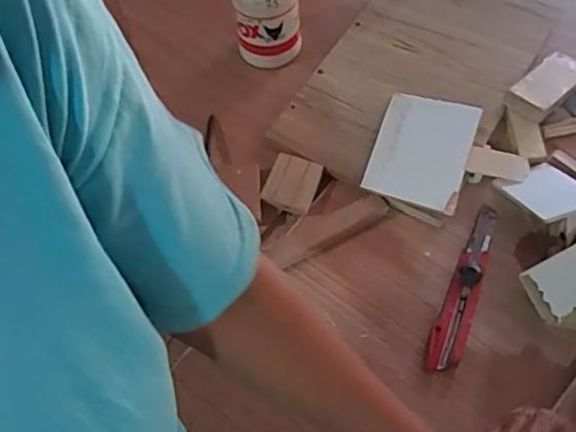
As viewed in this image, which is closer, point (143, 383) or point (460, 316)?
point (143, 383)

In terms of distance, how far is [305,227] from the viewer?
2.042ft

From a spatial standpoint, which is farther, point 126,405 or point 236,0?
point 236,0

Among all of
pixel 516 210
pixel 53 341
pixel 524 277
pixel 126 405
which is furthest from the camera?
pixel 516 210

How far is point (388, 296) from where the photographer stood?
0.578m

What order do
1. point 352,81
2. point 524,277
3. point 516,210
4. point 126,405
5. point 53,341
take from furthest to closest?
point 352,81, point 516,210, point 524,277, point 126,405, point 53,341

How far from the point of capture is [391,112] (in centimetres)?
66.2

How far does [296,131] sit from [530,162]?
265 mm

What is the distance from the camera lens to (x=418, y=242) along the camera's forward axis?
23.79 inches

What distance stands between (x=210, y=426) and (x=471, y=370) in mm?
248

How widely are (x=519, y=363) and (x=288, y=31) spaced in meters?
0.458

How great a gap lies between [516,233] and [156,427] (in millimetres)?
461

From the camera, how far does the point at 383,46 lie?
73.2 cm

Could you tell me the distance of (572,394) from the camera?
509mm

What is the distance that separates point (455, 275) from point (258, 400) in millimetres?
229

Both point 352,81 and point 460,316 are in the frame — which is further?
point 352,81

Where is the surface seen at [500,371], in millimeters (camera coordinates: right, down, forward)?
(199, 145, 532)

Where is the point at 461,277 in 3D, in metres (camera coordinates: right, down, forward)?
(0.173, 0.061, 0.567)

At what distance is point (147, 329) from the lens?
255 mm

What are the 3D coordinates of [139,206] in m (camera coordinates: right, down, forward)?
(-0.065, -0.004, 0.251)

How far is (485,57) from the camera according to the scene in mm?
713

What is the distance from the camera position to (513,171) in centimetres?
61.8

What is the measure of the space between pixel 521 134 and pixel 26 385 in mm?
594
